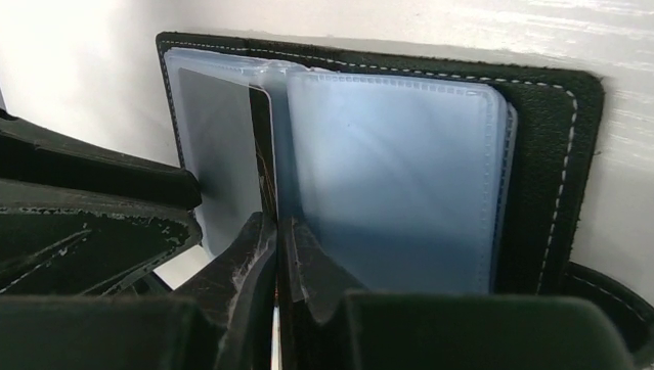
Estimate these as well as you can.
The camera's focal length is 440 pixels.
Prompt: Need to know if the surface at <48, 9> is further from the camera than the surface at <15, 200>.
1. No
2. Yes
Response: 2

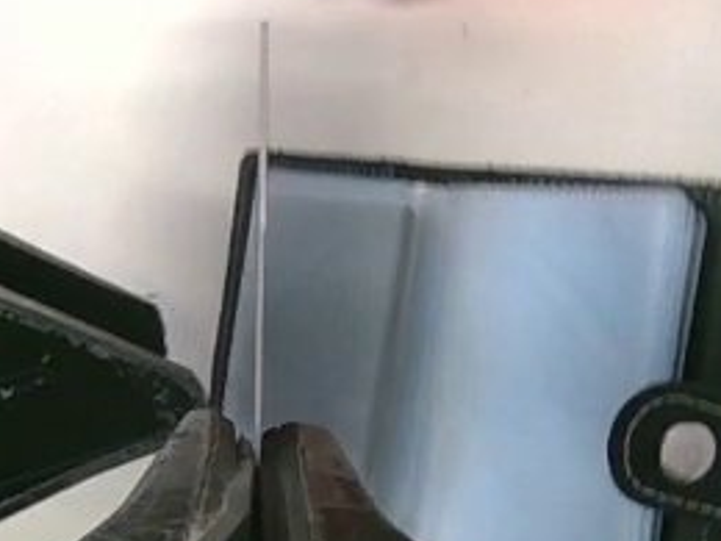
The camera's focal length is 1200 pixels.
Prompt: Need to know if the surface at <719, 450> is further from the camera than the surface at <519, 59>.
1. No
2. Yes
Response: 1

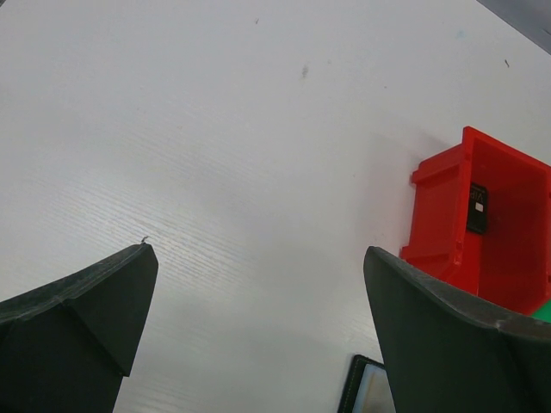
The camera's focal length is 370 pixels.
Prompt: Need to know if the surface at <478, 291> is further from the camera than the surface at <529, 296>.
1. No
2. Yes
Response: 2

